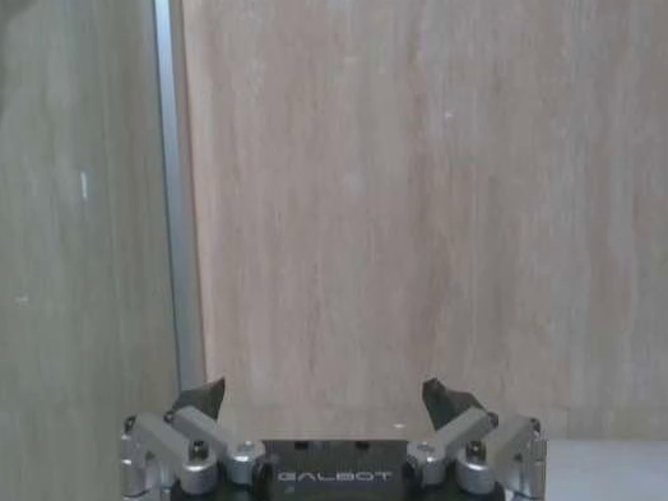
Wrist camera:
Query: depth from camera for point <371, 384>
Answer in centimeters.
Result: Around 67.7 centimeters.
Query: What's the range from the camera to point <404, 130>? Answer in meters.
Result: Around 0.641 meters.
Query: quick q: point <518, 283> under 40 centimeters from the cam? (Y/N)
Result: N
